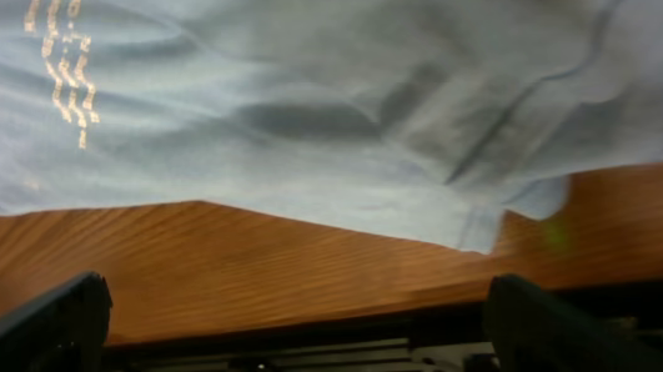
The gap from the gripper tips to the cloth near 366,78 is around 9.7 cm.
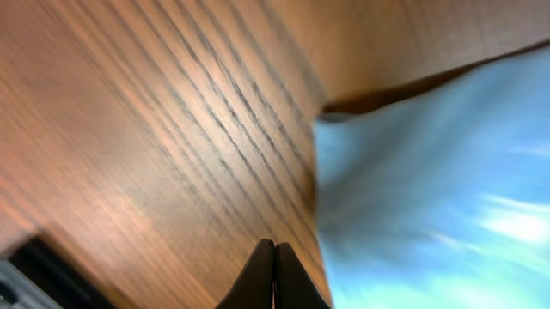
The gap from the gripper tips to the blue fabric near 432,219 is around 5.6 cm.
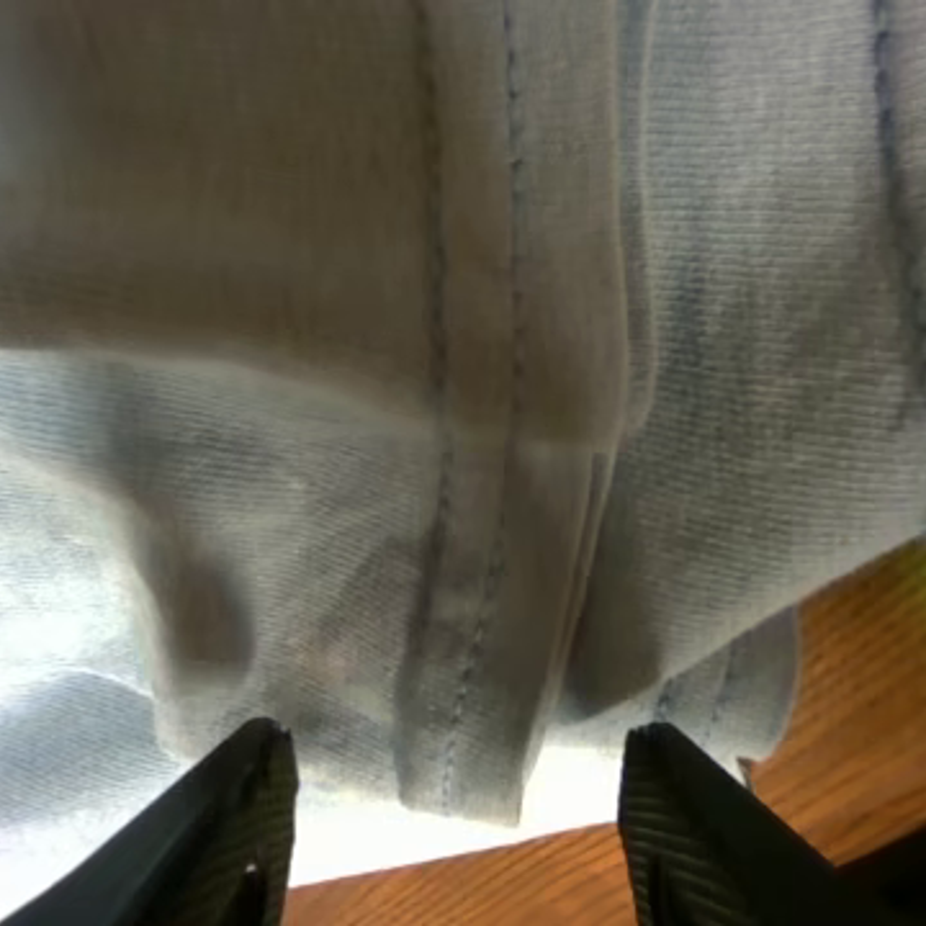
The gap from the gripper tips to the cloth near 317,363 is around 4.9 cm.
